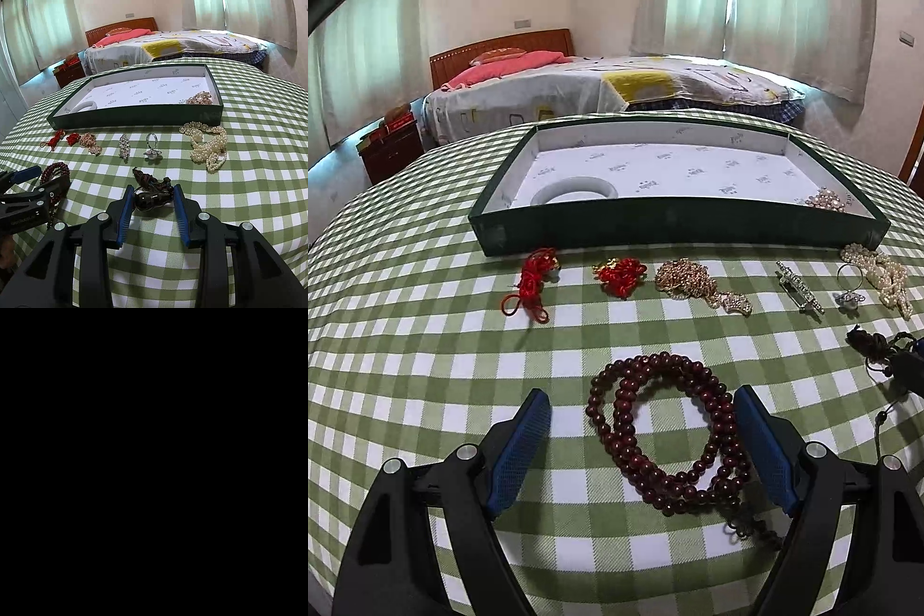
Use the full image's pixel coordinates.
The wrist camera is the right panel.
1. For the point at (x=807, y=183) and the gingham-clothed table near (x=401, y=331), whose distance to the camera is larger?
the point at (x=807, y=183)
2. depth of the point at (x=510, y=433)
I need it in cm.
approx. 8.3 cm
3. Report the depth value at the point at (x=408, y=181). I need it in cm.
approx. 33.0 cm
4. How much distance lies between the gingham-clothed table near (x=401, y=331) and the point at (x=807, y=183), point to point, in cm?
approx. 40.2 cm
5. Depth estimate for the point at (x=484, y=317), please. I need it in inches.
approx. 6.1 in
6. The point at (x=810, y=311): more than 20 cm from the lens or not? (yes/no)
no
